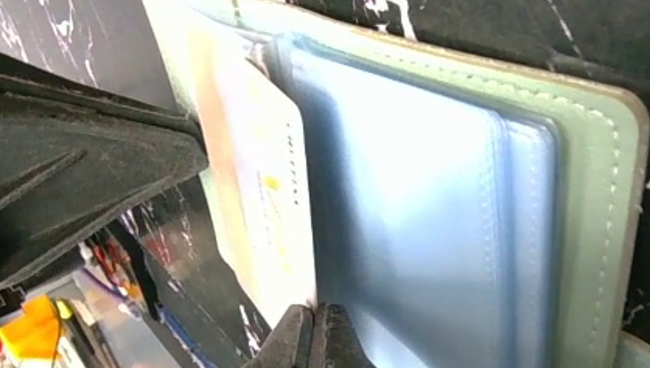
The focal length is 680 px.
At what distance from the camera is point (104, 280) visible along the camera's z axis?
0.559 m

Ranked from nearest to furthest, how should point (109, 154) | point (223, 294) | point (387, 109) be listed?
point (387, 109)
point (109, 154)
point (223, 294)

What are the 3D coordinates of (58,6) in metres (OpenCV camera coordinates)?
(-0.115, -0.076, 0.302)

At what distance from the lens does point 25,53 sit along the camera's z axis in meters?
0.403

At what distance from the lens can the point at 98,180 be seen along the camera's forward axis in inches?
8.06

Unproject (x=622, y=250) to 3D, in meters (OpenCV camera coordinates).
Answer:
(0.044, 0.010, 0.097)

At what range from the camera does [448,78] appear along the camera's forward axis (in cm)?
11.4

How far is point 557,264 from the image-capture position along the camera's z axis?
0.109 m

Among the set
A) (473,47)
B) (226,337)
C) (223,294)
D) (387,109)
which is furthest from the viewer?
(226,337)

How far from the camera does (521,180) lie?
0.350 feet

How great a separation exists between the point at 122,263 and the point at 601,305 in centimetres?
38.7

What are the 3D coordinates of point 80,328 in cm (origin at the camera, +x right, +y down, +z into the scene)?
(-35.3, 21.0, 97.1)

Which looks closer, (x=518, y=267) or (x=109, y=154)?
(x=518, y=267)

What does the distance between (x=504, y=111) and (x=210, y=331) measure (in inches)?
11.05

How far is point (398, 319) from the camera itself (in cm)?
15.5

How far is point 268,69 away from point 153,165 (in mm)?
64

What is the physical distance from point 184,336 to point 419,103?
0.335 meters

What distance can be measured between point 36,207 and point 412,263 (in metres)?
0.124

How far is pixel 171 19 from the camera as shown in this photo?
0.195 meters

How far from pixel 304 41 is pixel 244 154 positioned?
0.134ft

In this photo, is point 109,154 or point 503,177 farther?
point 109,154

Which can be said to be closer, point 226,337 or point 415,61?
point 415,61

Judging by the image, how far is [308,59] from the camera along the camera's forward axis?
144 mm
